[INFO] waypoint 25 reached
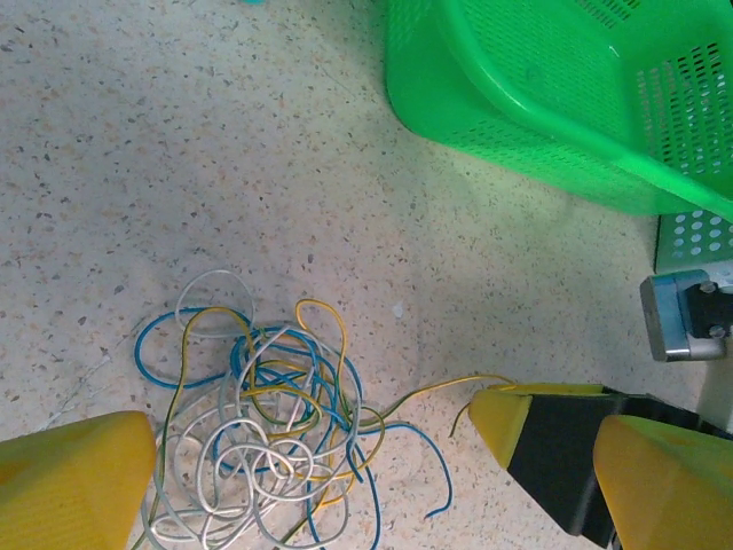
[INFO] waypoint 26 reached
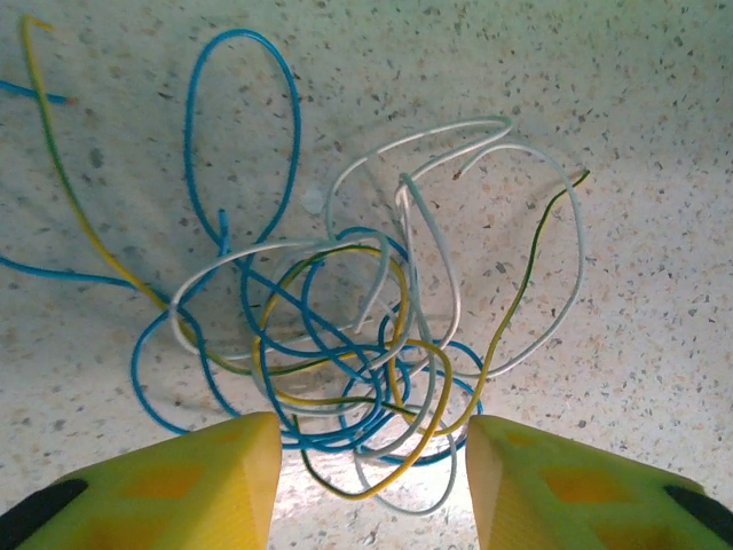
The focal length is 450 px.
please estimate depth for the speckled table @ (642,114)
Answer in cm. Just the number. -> 17.8
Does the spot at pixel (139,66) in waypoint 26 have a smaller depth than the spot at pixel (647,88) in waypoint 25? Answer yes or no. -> Yes.
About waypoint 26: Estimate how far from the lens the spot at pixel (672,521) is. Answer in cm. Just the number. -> 5.5
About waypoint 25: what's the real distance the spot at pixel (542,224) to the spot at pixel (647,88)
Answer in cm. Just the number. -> 23.4
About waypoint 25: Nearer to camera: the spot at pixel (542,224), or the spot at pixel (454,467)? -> spot at pixel (454,467)
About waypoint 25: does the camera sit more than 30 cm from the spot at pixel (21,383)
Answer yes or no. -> No.
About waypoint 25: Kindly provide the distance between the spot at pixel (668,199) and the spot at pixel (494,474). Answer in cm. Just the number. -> 25.4
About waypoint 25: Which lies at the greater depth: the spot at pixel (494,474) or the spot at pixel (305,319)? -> spot at pixel (494,474)
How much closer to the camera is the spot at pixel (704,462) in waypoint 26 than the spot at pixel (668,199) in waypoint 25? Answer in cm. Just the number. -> 15.4
